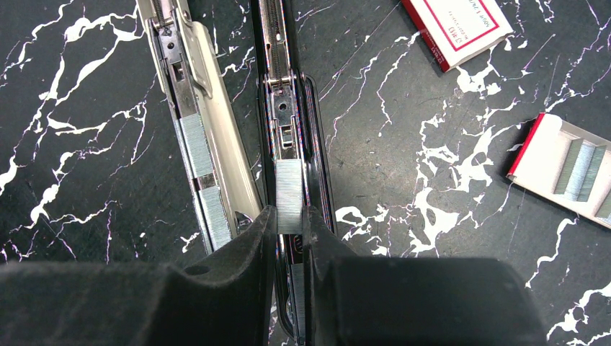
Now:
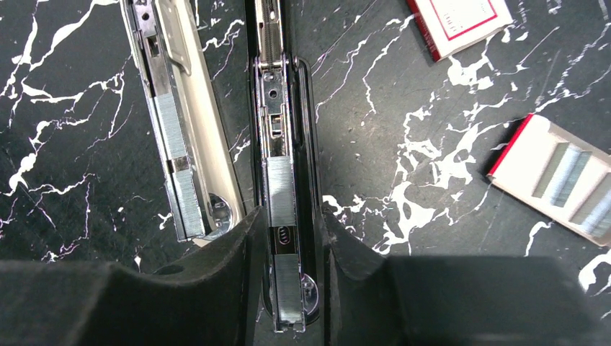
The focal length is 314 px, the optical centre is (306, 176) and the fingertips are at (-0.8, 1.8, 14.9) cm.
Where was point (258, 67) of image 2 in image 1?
[267, 83]
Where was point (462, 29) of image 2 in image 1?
[467, 40]
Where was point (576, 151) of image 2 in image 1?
[589, 146]
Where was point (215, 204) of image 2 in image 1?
[240, 222]
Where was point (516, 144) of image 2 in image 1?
[532, 143]
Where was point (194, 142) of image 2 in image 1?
[218, 160]
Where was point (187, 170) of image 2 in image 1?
[213, 187]
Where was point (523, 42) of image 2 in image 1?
[524, 49]
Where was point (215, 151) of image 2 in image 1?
[238, 169]
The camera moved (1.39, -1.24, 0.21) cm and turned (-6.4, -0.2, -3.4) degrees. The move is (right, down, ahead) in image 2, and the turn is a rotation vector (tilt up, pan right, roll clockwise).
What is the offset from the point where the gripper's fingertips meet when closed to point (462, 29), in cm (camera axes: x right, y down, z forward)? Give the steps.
Same point in image 1: (467, 40)
Lens distortion: small
With the camera's turn undone = (467, 40) rotated by (6.4, 0.2, 3.4) degrees = (487, 6)
Shift in x = 487 − 462 = 25 px
Pixels from centre = 487 − 306 = 181 px
Depth = (focal length × move right − pixels from centre × move ahead) ÷ shift = (314 × 1.39 − 181 × 0.21) ÷ 25 = (436.46 − 38.01) ÷ 25 = 398.45 ÷ 25 = 15.9 cm
Right of the camera ≈ 8.1 cm
Down from the camera ≈ -7.6 cm
Offset = (right, down, depth) − fingertips = (8.1, -7.6, 15.9) − (-0.8, 1.8, 14.9) = (8.9, -9.4, 1.0) cm
Would closing now pinch that exact spot? no
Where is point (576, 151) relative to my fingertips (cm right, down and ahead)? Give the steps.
Same point in image 1: (589, 146)
Lens distortion: small
With the camera's turn undone = (589, 146) rotated by (6.4, 0.2, 3.4) degrees = (597, 127)
Shift in y = 127 − 151 = -24 px
Pixels from centre = 127 − 176 = -49 px
Depth = (focal length × move down − pixels from centre × move ahead) ÷ shift = (314 × (-1.24) − (-49) × 0.21) ÷ (-24) = (-389.36 − (-10.29)) ÷ (-24) = -379.07 ÷ (-24) = 15.8 cm
Right of the camera ≈ 13.8 cm
Down from the camera ≈ -1.3 cm
Offset = (right, down, depth) − fingertips = (13.8, -1.3, 15.8) − (-0.8, 1.8, 14.9) = (14.6, -3.1, 0.9) cm
Would closing now pinch that exact spot? no
